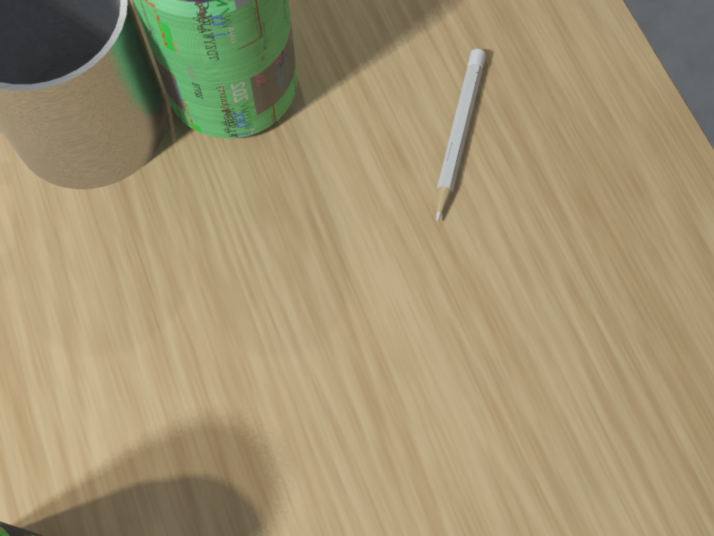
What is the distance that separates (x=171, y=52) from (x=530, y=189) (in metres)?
0.198

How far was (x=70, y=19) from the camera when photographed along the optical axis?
50.1cm

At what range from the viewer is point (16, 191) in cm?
50.5

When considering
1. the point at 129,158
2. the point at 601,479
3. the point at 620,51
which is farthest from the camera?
the point at 620,51

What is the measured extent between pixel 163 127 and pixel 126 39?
0.279ft

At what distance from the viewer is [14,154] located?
1.683 feet

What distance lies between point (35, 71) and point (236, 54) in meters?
0.146

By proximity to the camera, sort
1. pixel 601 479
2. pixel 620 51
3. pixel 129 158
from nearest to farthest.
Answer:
pixel 601 479 → pixel 129 158 → pixel 620 51

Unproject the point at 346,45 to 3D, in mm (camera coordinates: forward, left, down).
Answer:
(538, 6, -126)

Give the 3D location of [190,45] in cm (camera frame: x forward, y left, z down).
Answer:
(43.0, 7.6, -10.1)

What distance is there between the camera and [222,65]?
0.446 m

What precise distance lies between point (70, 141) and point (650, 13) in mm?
1184

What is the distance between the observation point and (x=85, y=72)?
419 mm

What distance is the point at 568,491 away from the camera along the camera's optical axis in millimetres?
447

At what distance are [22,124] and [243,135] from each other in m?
0.115

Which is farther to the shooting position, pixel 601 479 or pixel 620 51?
pixel 620 51

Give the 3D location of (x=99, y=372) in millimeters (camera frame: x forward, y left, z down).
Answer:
(469, 127, 51)

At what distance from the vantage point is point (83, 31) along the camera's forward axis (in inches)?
20.13

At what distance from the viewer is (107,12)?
48.9 cm

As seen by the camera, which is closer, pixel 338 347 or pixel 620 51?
pixel 338 347

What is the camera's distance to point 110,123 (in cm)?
46.0

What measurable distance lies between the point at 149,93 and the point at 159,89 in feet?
0.068
